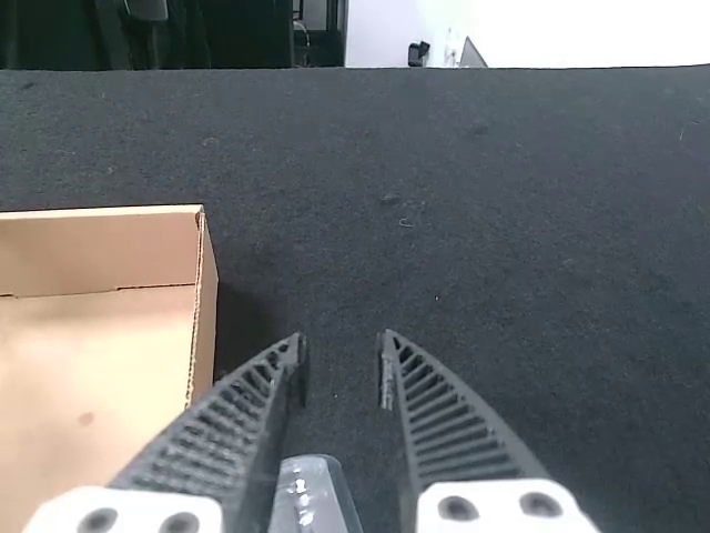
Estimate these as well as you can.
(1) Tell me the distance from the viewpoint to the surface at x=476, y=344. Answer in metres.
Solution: 0.257 metres
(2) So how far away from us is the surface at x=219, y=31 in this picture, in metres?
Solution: 1.163 metres
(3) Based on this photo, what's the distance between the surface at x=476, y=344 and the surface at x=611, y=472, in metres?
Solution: 0.079 metres
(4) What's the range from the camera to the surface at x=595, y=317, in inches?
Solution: 10.6 inches
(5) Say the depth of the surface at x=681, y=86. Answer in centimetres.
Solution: 43.6 centimetres
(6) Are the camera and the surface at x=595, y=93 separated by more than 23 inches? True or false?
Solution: False
